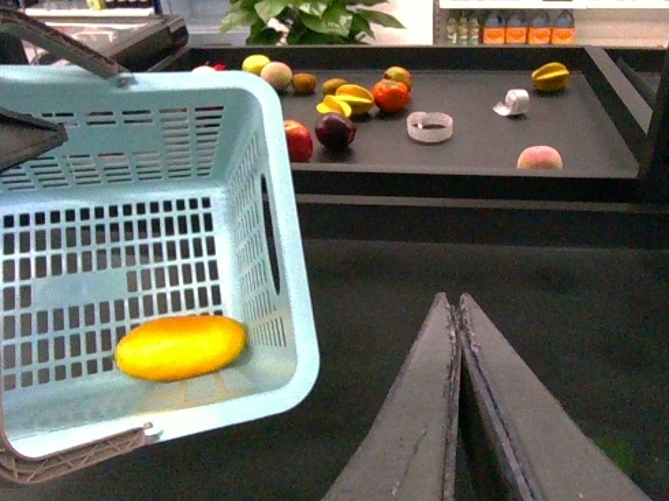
Prompt: Can you estimate how long the mango is, in cm? Round it. Return JSON.
Response: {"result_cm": 13}

Prompt: For a two-finger grasp, how wide is the mango, in cm? Round it. Return JSON.
Response: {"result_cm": 6}

Prompt: What's the depth of the basket in this frame, in cm? Round it. Return JSON.
Response: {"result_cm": 46}

